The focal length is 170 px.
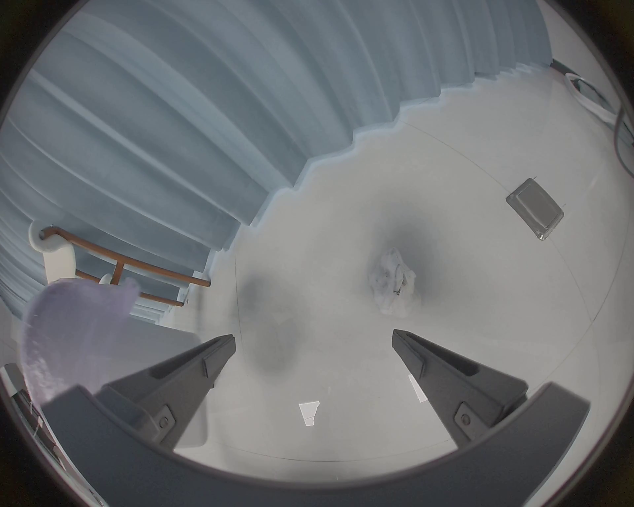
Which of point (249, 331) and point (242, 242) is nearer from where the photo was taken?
point (249, 331)

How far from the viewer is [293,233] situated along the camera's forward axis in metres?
0.505

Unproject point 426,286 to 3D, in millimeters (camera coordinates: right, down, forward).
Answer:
(201, 59, 276)

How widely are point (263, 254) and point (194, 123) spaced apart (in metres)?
0.461

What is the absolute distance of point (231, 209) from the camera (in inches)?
21.07

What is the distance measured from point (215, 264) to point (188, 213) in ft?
0.895

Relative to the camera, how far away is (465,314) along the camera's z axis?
0.220m

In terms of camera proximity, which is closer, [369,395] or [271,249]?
[369,395]

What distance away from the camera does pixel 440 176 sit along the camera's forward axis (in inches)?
12.63

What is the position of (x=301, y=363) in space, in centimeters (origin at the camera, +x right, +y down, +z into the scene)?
(-3.4, 24.8, 34.7)

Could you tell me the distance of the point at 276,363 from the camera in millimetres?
378

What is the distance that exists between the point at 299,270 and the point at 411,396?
368mm

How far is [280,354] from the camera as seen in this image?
382 millimetres

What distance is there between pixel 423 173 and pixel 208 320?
0.874 meters

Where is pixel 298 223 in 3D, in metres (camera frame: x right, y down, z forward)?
(-0.053, -0.090, 0.509)

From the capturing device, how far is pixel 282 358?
14.76 inches

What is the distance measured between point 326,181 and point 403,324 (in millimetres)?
447

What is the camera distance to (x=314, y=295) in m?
0.395

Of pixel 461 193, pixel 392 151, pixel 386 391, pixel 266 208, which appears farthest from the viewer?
pixel 266 208

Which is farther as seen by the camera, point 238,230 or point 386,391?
point 238,230

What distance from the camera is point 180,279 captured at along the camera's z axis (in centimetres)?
57.9

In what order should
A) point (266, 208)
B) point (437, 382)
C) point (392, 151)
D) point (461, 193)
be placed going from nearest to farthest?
point (437, 382), point (461, 193), point (392, 151), point (266, 208)

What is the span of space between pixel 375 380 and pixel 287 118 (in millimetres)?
687
